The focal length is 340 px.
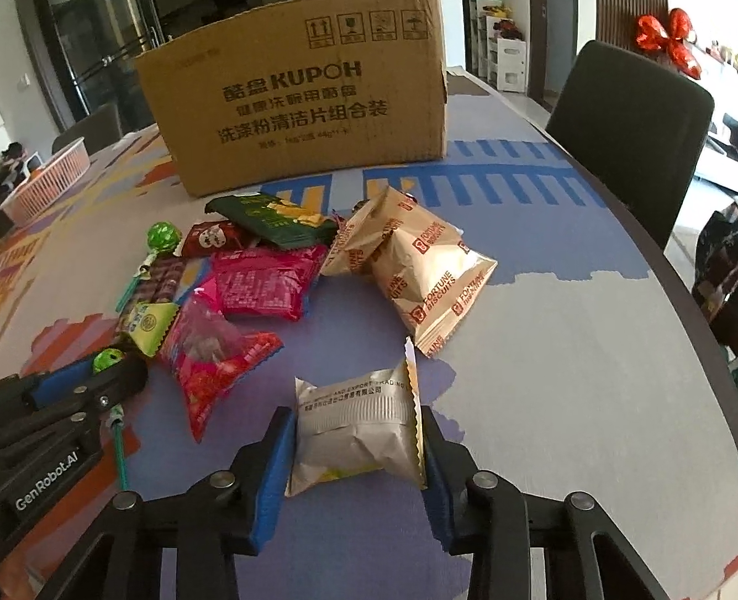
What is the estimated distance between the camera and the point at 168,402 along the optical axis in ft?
0.475

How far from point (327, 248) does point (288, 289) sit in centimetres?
4.1

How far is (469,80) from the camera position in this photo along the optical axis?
48.6cm

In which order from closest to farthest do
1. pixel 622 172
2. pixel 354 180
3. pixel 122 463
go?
1. pixel 122 463
2. pixel 354 180
3. pixel 622 172

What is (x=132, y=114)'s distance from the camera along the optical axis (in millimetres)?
1338

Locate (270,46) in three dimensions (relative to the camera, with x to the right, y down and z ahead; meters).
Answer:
(-0.065, -0.178, 0.182)

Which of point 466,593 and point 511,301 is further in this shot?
point 511,301

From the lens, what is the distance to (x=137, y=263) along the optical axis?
0.229m

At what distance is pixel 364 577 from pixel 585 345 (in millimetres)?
143

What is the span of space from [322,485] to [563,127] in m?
0.823

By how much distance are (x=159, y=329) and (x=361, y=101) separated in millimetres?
204

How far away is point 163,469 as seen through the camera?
121mm

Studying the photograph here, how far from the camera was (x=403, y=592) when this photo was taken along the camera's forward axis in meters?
0.083

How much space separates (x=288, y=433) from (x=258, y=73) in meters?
0.235

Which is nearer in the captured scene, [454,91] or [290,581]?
[290,581]

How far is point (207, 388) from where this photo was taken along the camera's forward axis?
0.396 feet

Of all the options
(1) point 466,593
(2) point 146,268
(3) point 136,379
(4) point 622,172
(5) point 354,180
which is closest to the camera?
(1) point 466,593

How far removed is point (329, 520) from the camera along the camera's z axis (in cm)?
10.5

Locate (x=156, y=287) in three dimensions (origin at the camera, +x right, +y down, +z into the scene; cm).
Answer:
(-13.8, -1.0, 19.1)

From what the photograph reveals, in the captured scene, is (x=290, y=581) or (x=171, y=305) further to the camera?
(x=171, y=305)

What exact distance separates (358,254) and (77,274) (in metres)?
0.288

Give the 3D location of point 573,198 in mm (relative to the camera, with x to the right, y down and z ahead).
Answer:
(160, -81, 223)

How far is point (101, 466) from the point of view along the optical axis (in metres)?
0.120
